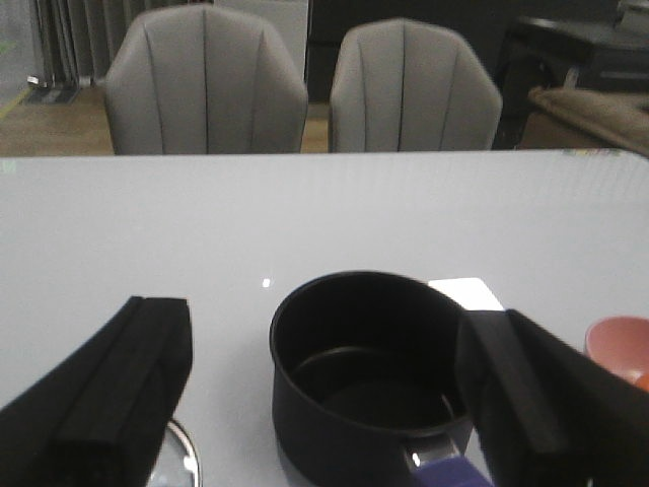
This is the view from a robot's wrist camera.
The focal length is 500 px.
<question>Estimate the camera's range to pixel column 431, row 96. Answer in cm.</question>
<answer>Pixel column 431, row 96 sits about 138.6 centimetres away.</answer>
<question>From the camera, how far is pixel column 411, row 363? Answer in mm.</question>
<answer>Maybe 454 millimetres.</answer>
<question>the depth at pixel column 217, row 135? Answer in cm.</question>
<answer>133.7 centimetres or so.</answer>
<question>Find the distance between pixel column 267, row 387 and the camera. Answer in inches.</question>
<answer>Estimated at 17.3 inches.</answer>
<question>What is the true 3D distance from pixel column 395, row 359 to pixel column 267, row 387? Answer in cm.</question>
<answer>Estimated: 12.0 centimetres.</answer>
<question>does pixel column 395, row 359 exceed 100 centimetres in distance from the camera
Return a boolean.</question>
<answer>False</answer>
